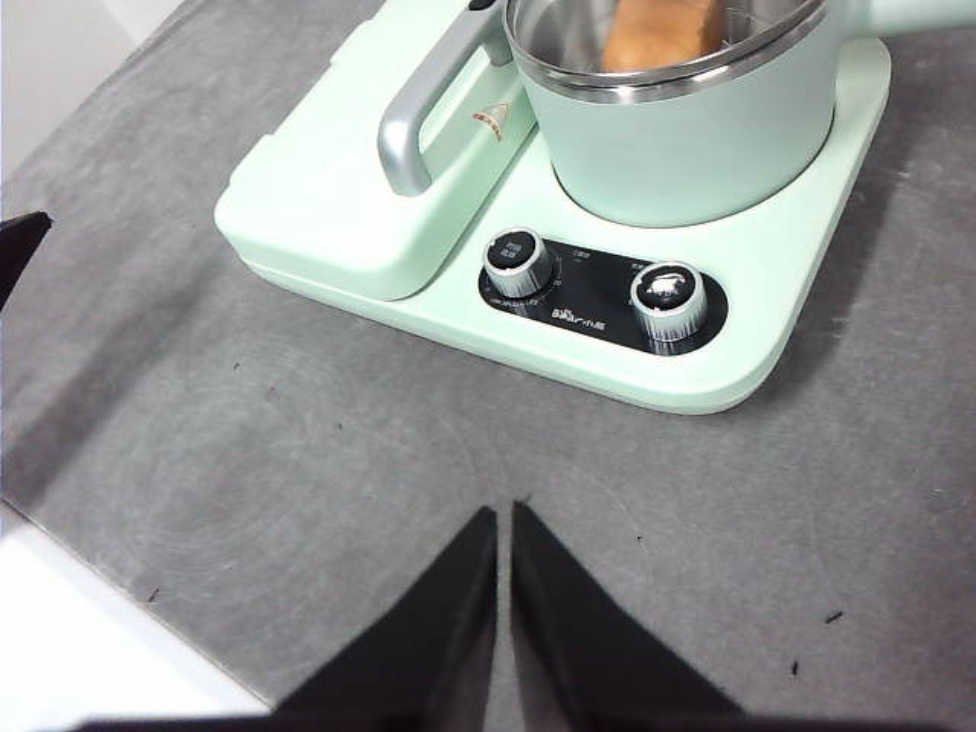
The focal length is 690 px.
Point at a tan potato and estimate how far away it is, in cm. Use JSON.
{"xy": [656, 34], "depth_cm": 31.4}
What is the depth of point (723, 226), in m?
0.348
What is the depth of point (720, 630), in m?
0.303
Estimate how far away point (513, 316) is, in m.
0.358
